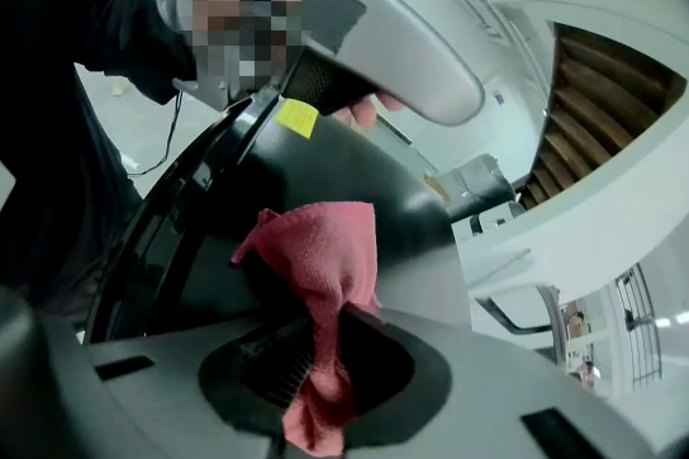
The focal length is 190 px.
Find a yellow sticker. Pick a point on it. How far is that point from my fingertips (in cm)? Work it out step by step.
Where the fingertips would meet: at (315, 300), depth ≈ 10.7 cm
Yellow sticker: at (298, 118), depth ≈ 21.3 cm
Forward = object depth - fingertip depth = 21.3 - 10.7 = 10.6 cm
Right of the fingertips ≈ -2.7 cm
Down from the fingertips ≈ -16.2 cm
Total distance = sqrt(forward^2 + right^2 + down^2) = sqrt(10.6^2 + (-2.7)^2 + (-16.2)^2) = 19.5 cm
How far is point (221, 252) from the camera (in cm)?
11.1
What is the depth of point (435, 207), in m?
0.309
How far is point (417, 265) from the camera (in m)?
0.211
